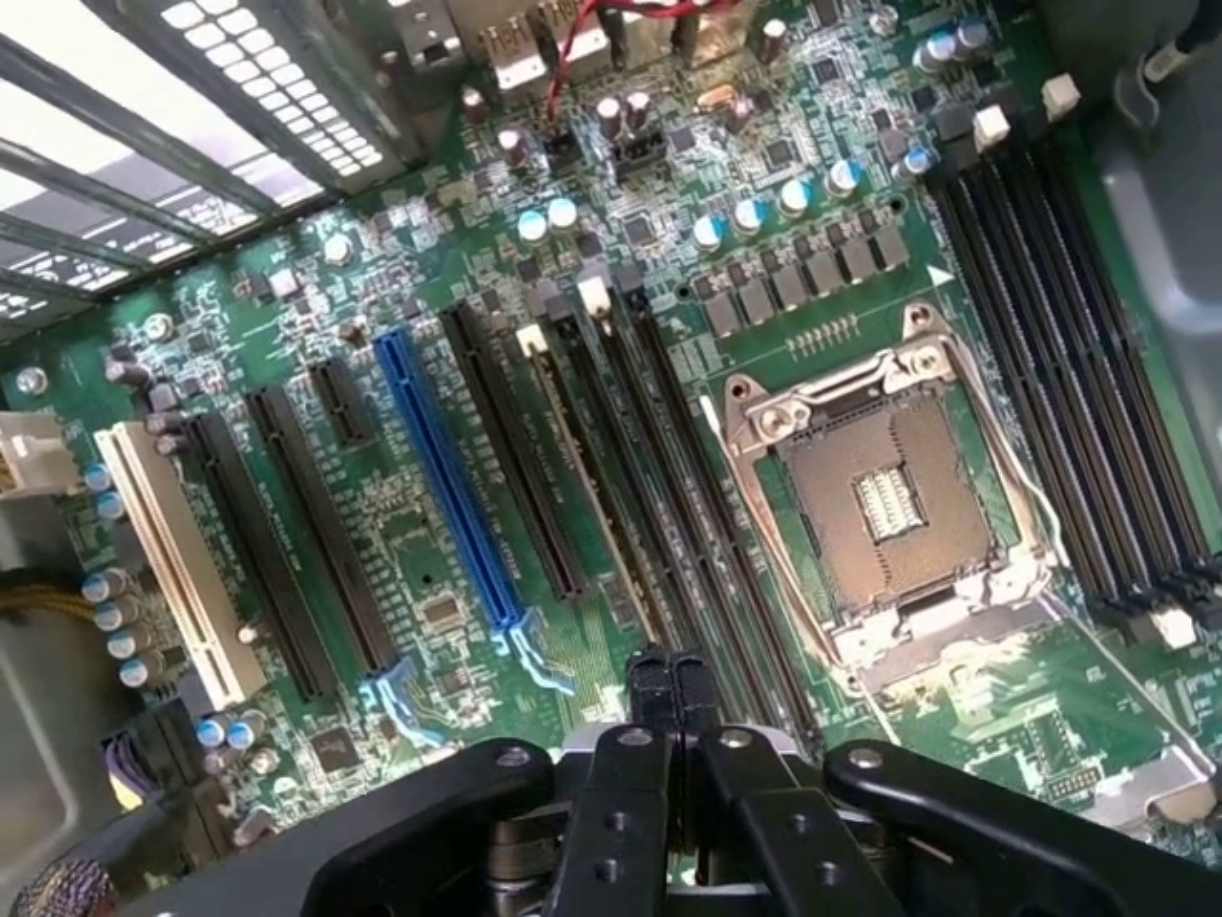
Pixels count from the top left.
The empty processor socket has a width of 2 in.
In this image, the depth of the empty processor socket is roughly 9 in.
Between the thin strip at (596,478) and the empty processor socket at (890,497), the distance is 3 in.
